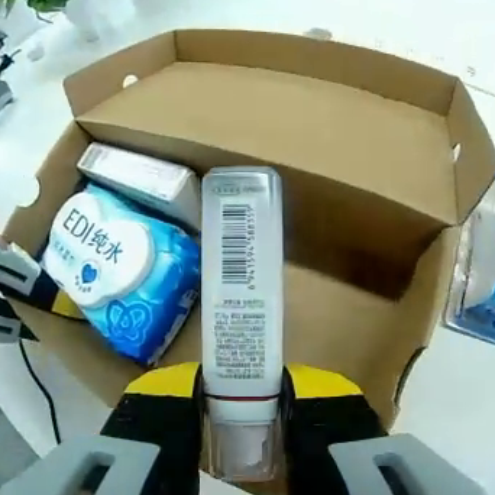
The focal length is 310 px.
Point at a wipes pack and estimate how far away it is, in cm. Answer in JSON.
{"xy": [128, 267], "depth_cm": 18.9}
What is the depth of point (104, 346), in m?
0.205
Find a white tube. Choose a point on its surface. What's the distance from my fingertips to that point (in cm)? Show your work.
Where the fingertips would meet: pixel (258, 354), depth: about 12.8 cm
White tube: pixel (243, 226), depth: about 10.0 cm
Forward = object depth - fingertip depth = 10.0 - 12.8 = -2.8 cm
Right of the fingertips: about -0.8 cm
Down from the fingertips: about -5.6 cm
Straight-line distance = sqrt(forward^2 + right^2 + down^2) = sqrt((-2.8)^2 + (-0.8)^2 + (-5.6)^2) = 6.3 cm
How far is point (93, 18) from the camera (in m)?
0.457
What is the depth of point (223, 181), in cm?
10.2
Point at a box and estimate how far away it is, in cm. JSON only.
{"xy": [375, 139], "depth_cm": 17.5}
